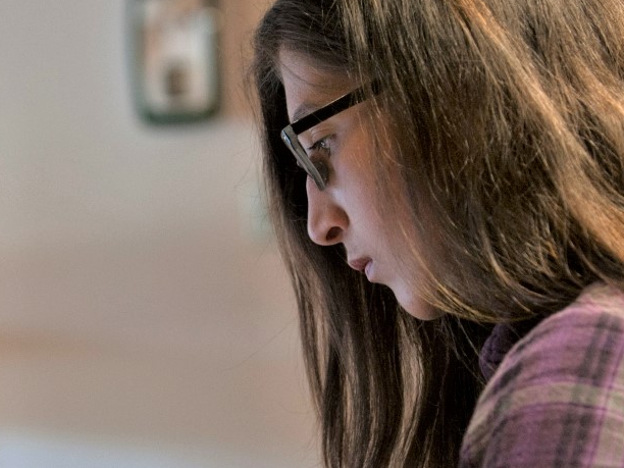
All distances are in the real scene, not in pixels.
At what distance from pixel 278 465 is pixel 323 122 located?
2.29 m

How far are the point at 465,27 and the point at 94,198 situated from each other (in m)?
2.47

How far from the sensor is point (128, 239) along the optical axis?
327 centimetres

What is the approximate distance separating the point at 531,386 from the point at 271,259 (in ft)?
8.08

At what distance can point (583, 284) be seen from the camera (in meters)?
0.84

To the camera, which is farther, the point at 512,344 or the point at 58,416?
the point at 58,416

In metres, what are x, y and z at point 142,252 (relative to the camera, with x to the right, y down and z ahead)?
(-0.38, 0.04, 3.26)

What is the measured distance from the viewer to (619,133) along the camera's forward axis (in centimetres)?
89

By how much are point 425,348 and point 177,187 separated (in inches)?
83.9

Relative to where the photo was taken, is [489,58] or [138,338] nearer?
[489,58]

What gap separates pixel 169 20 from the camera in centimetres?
328

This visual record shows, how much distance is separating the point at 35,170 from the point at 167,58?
399 mm

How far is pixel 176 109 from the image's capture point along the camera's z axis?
128 inches

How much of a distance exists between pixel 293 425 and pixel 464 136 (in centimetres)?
236

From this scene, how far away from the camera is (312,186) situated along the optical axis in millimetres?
1016

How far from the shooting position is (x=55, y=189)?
331cm

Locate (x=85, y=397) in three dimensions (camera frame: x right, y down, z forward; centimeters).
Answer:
(-51, 37, 328)

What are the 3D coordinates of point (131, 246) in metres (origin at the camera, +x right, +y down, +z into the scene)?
(-0.40, 0.03, 3.27)

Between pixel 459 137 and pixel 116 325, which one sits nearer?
pixel 459 137

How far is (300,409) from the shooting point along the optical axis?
3170 millimetres

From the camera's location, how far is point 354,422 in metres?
1.22
